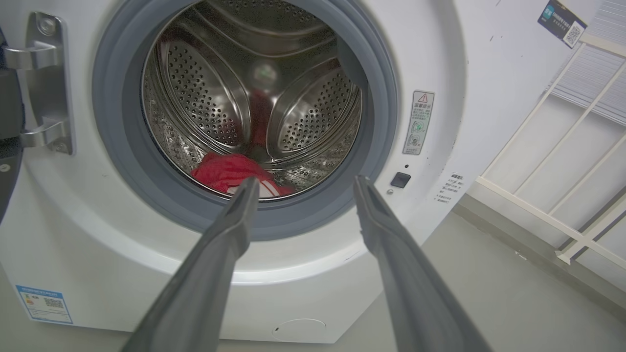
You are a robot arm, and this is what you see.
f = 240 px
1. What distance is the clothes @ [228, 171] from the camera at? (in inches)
19.2 in
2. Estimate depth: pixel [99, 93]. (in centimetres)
23.7 cm
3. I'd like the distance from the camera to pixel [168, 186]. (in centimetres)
33.4 cm
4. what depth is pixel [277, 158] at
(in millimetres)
747 mm
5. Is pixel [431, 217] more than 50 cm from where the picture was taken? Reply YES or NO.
NO
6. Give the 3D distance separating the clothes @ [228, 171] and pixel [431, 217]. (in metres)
0.380 m
